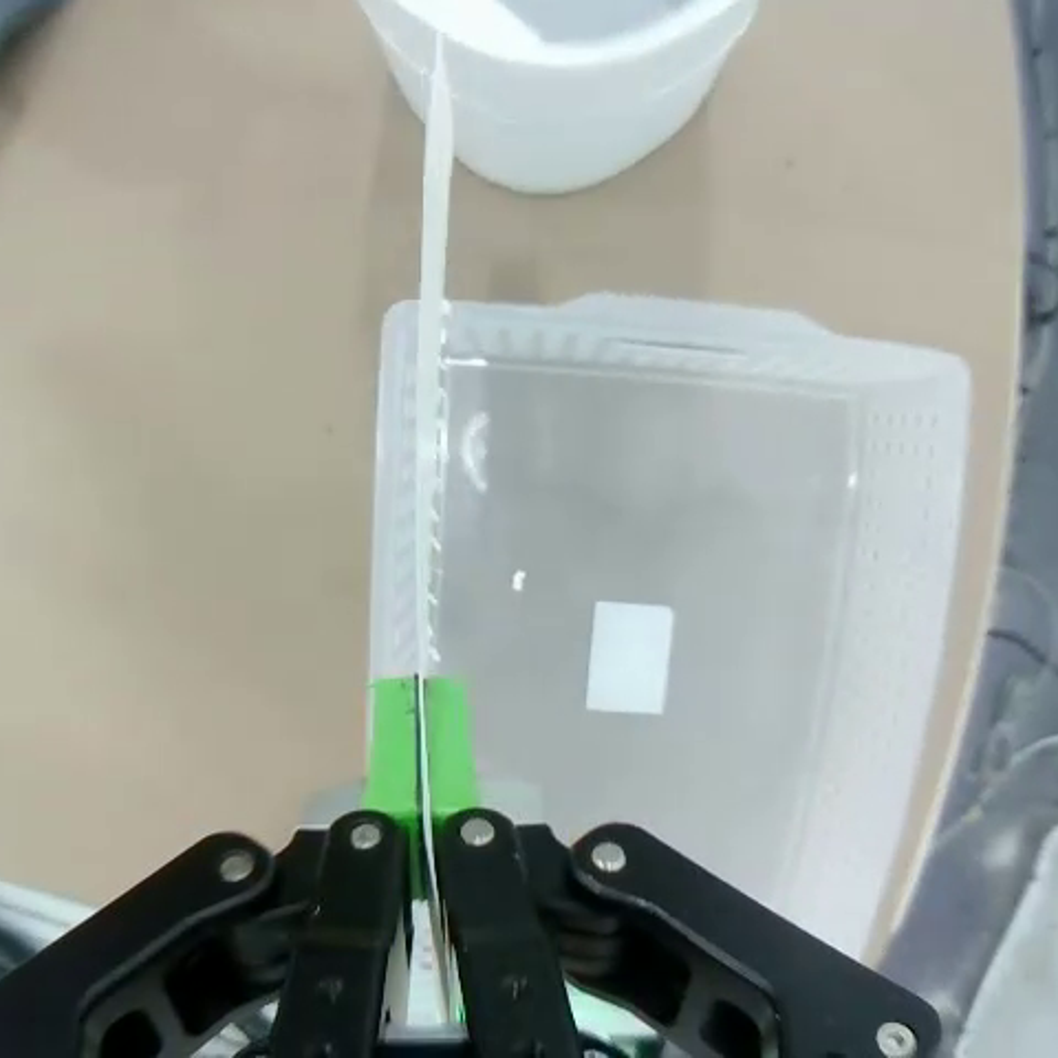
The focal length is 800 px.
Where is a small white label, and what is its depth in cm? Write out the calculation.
Position in the image: (627, 655)
Endpoints: (625, 714), (634, 604)
Span in pixels = √((634 - 625)² + (714 - 604)²) = 110 px
True span ≈ 5.1 cm
Depth = focal length · true span / span in pixels = 800 · 5.1 / 110 = 37.1 cm
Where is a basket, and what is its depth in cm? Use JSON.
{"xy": [891, 552], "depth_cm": 30.1}
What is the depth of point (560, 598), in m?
0.346
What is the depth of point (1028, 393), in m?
1.163
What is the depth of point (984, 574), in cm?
33.7
